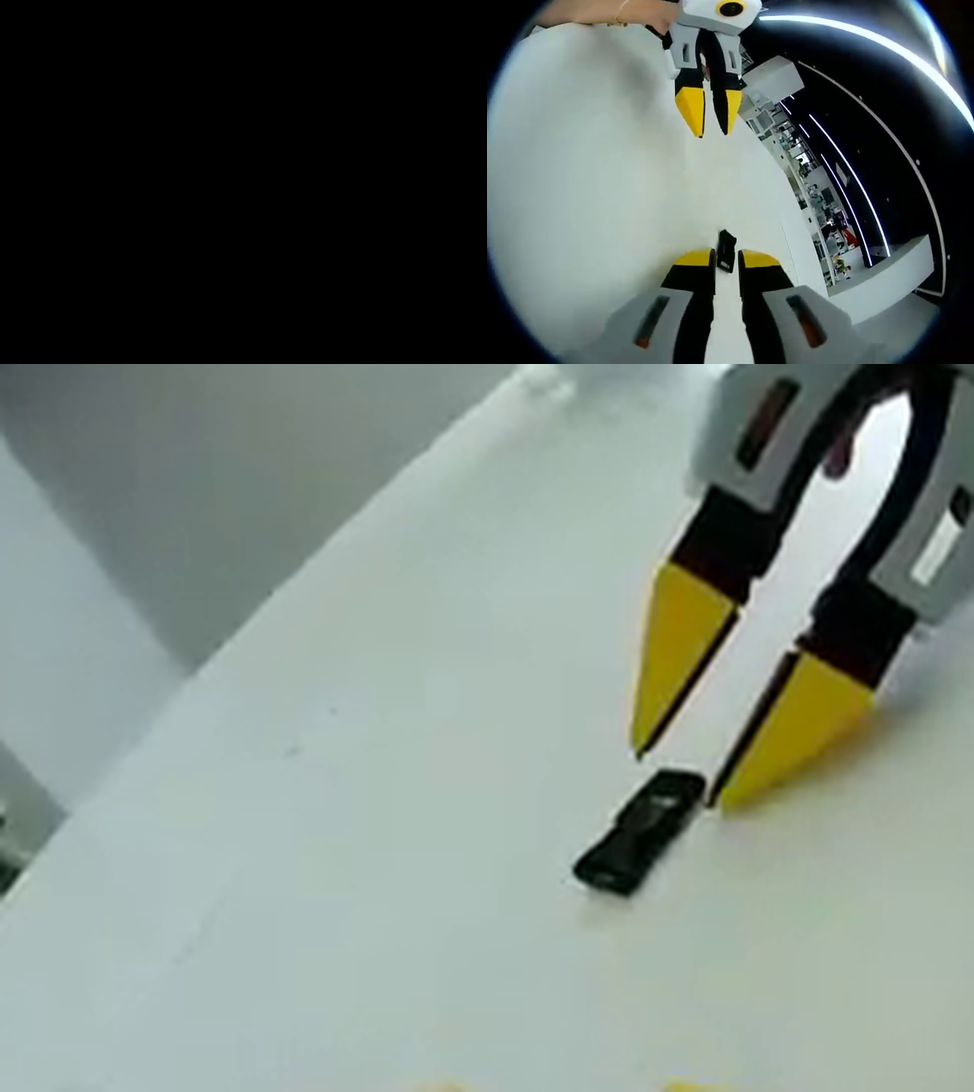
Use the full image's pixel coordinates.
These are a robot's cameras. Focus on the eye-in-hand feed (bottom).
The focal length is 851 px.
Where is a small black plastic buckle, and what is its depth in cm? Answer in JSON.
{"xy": [638, 837], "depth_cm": 23.1}
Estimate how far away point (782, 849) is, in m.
0.200
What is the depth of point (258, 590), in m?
3.529
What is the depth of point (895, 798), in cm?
18.8
